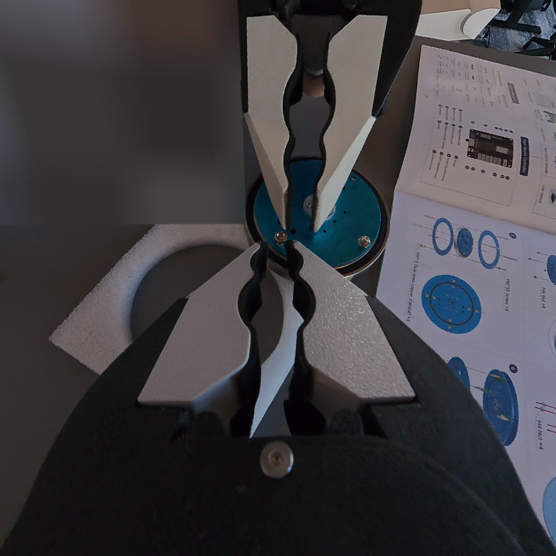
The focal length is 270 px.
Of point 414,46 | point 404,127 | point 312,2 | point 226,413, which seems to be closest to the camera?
point 226,413

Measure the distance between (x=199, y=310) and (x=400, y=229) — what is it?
6.49 inches

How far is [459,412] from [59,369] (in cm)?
19.0

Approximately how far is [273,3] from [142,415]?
0.178 m

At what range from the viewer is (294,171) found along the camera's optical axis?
0.185 m

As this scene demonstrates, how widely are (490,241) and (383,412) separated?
19.8 cm

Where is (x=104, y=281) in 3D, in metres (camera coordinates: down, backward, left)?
(0.002, -0.163, 0.102)

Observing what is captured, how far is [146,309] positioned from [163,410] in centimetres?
12.1

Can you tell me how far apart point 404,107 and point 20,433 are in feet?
1.177

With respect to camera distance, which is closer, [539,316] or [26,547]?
[26,547]

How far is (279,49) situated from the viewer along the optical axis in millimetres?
127

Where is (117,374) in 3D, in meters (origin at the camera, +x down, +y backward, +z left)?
(0.024, -0.071, 0.041)

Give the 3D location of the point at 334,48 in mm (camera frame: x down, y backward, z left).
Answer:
(-107, -124, -27)

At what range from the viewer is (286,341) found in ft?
0.523

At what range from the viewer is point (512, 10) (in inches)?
89.51

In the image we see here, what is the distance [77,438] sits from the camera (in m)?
0.059

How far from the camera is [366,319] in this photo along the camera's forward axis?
3.39 inches

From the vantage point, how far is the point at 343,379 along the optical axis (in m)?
0.069

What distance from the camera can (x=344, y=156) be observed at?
0.136 metres

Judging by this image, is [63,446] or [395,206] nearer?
[63,446]

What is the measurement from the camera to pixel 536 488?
147 millimetres

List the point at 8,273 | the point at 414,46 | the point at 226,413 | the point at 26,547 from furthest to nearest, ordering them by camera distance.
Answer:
the point at 414,46 → the point at 8,273 → the point at 226,413 → the point at 26,547
